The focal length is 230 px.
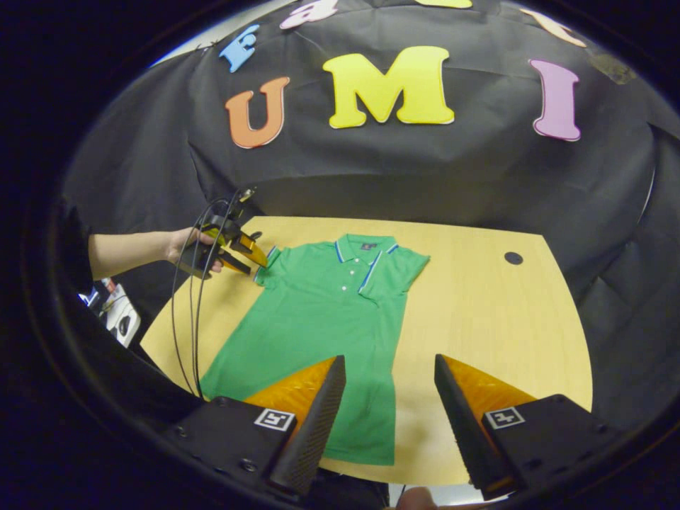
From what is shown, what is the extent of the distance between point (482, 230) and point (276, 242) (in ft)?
2.16

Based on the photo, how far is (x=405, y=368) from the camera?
1.052ft

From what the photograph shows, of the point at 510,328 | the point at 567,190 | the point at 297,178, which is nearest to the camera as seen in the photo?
the point at 510,328

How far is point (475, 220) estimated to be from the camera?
0.60 m

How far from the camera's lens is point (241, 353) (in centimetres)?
39.3

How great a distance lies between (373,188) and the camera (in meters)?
0.66

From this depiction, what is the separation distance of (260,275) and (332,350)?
323 millimetres

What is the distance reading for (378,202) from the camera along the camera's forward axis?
27.22 inches

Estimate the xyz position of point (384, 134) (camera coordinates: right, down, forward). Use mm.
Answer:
(103, -374, 536)

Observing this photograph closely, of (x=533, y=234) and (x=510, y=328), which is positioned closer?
(x=510, y=328)

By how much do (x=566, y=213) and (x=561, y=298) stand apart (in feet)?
1.07

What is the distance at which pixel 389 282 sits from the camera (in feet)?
1.60

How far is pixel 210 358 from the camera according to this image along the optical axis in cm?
39.3

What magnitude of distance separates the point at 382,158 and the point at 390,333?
0.51 metres

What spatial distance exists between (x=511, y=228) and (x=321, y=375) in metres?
0.71

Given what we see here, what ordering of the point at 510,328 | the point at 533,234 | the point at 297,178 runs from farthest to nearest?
1. the point at 297,178
2. the point at 533,234
3. the point at 510,328

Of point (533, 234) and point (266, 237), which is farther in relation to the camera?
point (266, 237)

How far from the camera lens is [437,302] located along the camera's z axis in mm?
421

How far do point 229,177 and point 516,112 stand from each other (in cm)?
103.3

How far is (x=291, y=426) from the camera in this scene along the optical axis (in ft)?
0.21

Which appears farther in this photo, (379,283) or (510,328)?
(379,283)

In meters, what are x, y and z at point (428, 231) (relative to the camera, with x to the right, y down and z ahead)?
(0.258, -0.079, 0.638)

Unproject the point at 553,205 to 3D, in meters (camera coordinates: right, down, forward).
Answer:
(0.599, -0.174, 0.429)
